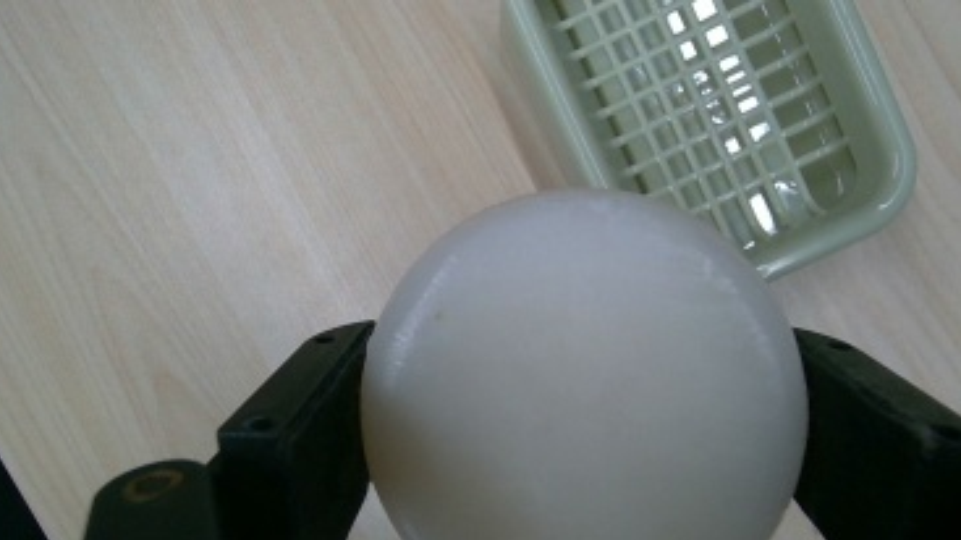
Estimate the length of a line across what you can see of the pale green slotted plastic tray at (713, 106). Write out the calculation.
Physical size ≈ 9.5 cm
Edges: (545, 138), (909, 138)
Size in the image = 909 − 545 = 364 px
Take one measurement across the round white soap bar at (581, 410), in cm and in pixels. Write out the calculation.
Physical size ≈ 6.2 cm
Edges: (362, 410), (805, 410)
Size in the image = 805 − 362 = 443 px
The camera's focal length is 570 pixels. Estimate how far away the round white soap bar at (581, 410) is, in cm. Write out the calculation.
Distance from the camera = focal length × physical size ÷ size in the image = 570 × 6.2 ÷ 443 = 8.0 cm
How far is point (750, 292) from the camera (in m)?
0.08
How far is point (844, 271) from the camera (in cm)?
18.7
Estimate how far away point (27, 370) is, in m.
0.20
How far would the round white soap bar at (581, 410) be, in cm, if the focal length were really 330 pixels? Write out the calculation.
Distance from the camera = focal length × physical size ÷ size in the image = 330 × 6.2 ÷ 443 = 4.6 cm
